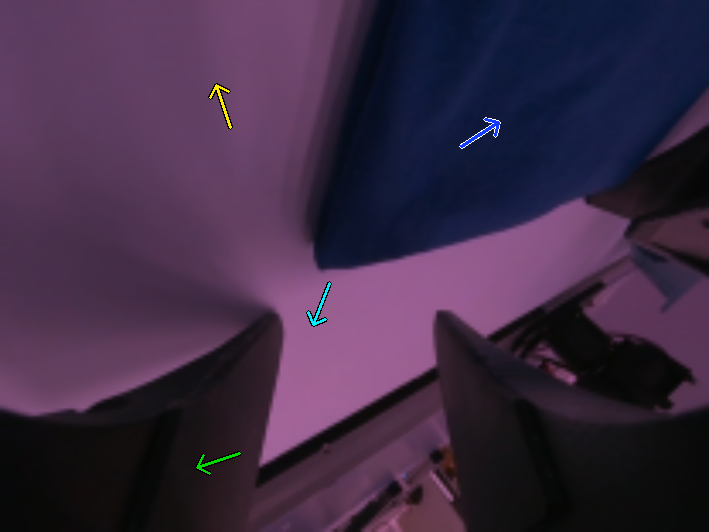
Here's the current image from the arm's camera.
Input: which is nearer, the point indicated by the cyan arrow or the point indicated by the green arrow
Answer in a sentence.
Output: Checking the point indicated by the cyan arrow against the point indicated by the green arrow, the one with less depth is the point indicated by the green arrow.
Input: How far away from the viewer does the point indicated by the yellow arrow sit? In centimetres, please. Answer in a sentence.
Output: The distance from the camera to the point indicated by the yellow arrow is 8 cm.
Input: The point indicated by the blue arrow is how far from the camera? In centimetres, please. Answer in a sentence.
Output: The distance from the camera to the point indicated by the blue arrow is 13 cm.
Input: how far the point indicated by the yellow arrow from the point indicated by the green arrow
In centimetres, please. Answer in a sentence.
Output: distance from the point indicated by the yellow arrow to the point indicated by the green arrow is roughly 7 cm
